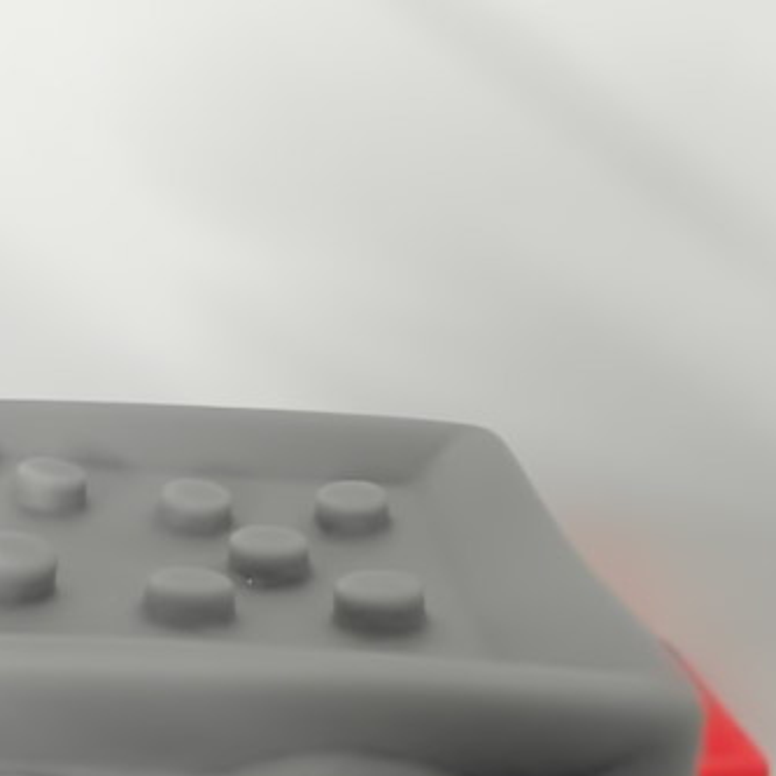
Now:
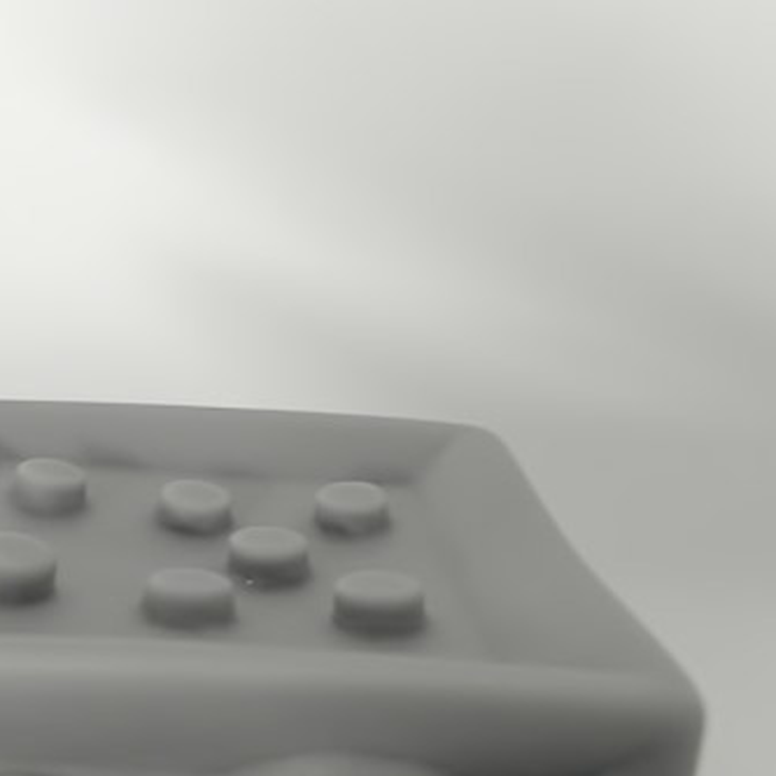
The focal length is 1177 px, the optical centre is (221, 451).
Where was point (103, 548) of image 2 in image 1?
moved
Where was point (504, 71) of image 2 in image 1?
out of view
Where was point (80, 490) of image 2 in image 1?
moved
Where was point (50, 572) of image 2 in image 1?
moved
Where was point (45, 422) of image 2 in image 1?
moved
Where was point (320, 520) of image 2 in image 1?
moved
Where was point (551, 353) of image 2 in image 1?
out of view
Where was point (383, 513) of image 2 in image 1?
moved
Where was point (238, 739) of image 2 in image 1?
moved
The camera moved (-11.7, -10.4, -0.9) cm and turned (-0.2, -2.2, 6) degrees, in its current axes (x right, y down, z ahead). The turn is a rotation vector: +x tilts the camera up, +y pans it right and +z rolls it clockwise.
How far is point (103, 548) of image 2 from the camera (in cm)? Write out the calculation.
Match in image 1: it moved, so can't triangulate
Depth by eye ≈ 8.5 cm
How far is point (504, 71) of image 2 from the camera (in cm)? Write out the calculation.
Match in image 1: out of view, so can't triangulate
Depth by eye ≈ 21.0 cm
